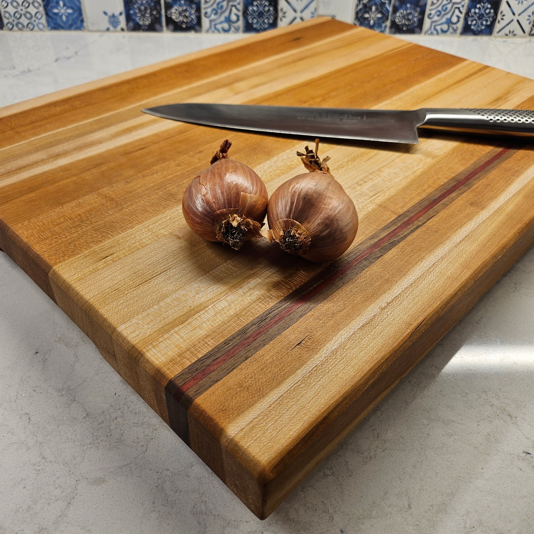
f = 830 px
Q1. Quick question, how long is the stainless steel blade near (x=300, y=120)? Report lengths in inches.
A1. 8 in

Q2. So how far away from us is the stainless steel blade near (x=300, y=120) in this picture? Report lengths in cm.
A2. 60 cm

